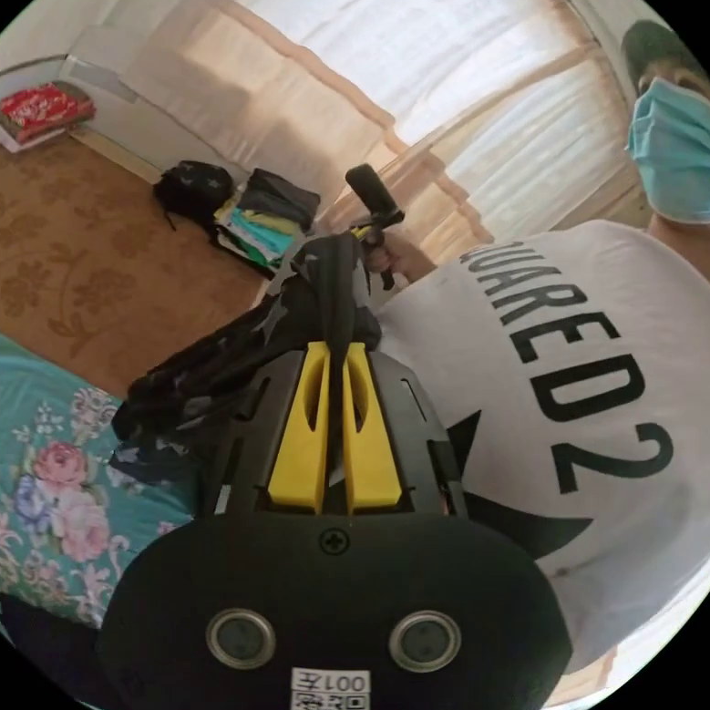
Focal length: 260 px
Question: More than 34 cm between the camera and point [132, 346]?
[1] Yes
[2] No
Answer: 1

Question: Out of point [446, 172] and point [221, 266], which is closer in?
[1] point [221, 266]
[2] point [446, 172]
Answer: 1

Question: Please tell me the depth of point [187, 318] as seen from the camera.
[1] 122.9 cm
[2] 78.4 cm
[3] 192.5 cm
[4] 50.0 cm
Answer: 2

